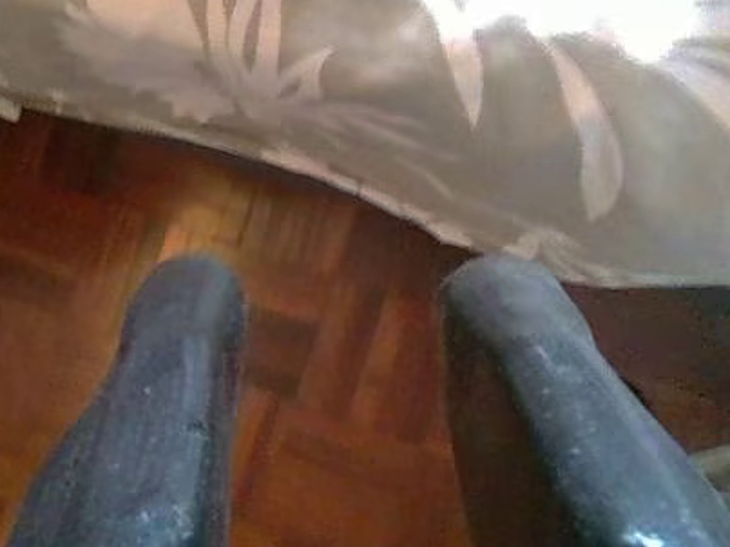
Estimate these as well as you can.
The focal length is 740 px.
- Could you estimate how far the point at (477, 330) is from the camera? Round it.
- 9 cm
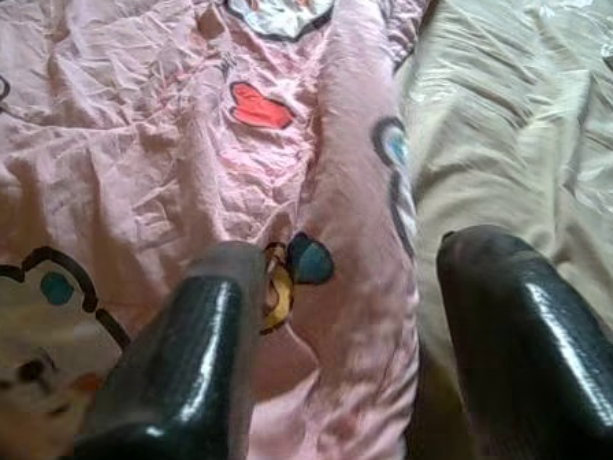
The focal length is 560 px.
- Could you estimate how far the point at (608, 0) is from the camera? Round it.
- 85 cm
